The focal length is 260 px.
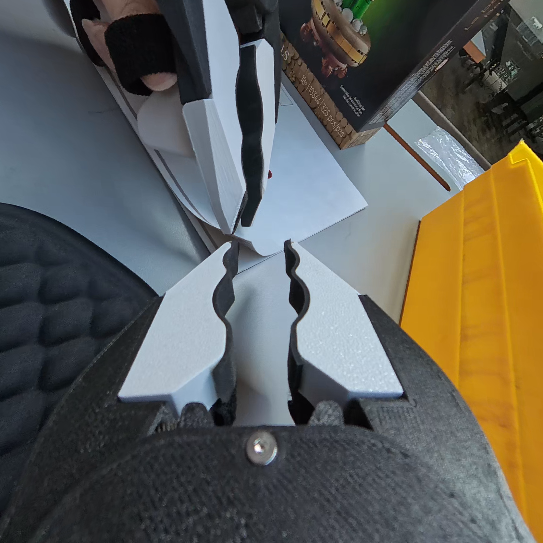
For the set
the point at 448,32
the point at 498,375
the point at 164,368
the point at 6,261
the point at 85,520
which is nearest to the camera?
the point at 85,520

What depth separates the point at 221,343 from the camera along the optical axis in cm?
7.6

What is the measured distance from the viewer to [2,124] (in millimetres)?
130

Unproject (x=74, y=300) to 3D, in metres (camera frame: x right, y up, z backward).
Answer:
(-0.080, -0.011, -0.104)

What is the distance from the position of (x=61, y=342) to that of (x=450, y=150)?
1.718 ft

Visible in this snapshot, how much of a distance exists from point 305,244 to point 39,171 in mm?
166

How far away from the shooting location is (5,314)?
0.093 metres

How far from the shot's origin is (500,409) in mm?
122

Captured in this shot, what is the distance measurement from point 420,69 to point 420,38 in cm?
2.2

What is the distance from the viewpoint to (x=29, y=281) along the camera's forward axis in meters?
0.099

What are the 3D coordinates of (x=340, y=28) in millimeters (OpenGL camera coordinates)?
(61, 217, -229)

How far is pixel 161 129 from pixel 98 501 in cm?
14.3

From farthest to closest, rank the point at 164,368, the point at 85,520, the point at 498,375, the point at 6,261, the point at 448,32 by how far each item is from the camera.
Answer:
the point at 448,32
the point at 498,375
the point at 6,261
the point at 164,368
the point at 85,520

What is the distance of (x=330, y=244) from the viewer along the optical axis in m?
0.217

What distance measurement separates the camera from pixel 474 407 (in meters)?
0.132

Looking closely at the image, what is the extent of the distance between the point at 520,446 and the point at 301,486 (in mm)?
117

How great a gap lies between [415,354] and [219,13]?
0.473 feet

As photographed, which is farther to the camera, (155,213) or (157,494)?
(155,213)

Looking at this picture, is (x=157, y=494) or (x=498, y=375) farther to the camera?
(x=498, y=375)

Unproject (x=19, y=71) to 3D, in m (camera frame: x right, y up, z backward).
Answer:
(-0.145, 0.116, -0.145)

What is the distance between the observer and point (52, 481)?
1.93 inches

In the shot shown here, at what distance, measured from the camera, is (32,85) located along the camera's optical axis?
0.476 feet

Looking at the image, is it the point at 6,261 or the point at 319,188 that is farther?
the point at 319,188
